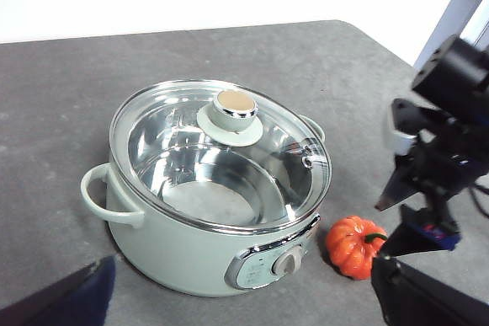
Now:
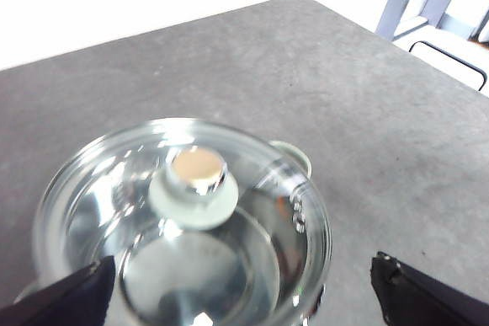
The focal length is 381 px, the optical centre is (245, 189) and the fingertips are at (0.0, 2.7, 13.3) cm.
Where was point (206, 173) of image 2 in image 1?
[241, 107]
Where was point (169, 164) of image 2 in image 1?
[217, 97]
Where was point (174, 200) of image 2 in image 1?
[215, 125]
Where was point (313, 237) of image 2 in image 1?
[316, 177]
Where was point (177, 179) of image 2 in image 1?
[220, 107]
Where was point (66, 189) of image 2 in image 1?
[139, 107]
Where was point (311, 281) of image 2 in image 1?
[308, 206]
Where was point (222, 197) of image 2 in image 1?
[249, 129]
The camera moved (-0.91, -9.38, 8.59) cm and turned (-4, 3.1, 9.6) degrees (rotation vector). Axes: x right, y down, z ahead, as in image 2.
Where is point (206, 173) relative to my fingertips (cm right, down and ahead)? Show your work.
Match in image 1: (241, 107)
Lens distortion: small
Without the rotation = (241, 107) rotated by (4, -3.1, -9.6) degrees = (204, 82)
Parallax in y = 82 - 173 = -91 px
Pixels from centre = 82 - 189 = -107 px
Depth = (focal length * move down - pixels from centre * move ahead) / parallax = (381 * (-9.38) - (-107) * 8.59) / (-91) = (-3573.78 - (-919.13)) / (-91) = -2654.65 / (-91) = 29.2 cm
Right of the camera = (x - centre x) * depth / focal length = (206 - 245) * 29.2 / 381 = -3.0 cm
Down from the camera = (y - centre y) * depth / focal length = (173 - 189) * 29.2 / 381 = -1.2 cm
Offset = (right, down, depth) - fingertips = (-3.0, -1.2, 29.2) - (0.0, 2.7, 13.3) = (-3.0, -3.9, 15.9) cm
Between the fingers? no
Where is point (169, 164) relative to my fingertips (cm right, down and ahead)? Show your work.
Match in image 1: (217, 97)
Lens distortion: small
Without the rotation = (217, 97) rotated by (4, -3.1, -9.6) degrees = (178, 76)
Parallax in y = 76 - 164 = -88 px
Pixels from centre = 76 - 189 = -113 px
Depth = (focal length * move down - pixels from centre * move ahead) / parallax = (381 * (-9.38) - (-113) * 8.59) / (-88) = (-3573.78 - (-970.67)) / (-88) = -2603.11 / (-88) = 29.6 cm
Right of the camera = (x - centre x) * depth / focal length = (169 - 245) * 29.6 / 381 = -5.9 cm
Down from the camera = (y - centre y) * depth / focal length = (164 - 189) * 29.6 / 381 = -1.9 cm
Offset = (right, down, depth) - fingertips = (-5.9, -1.9, 29.6) - (0.0, 2.7, 13.3) = (-5.9, -4.6, 16.3) cm
Between the fingers? no
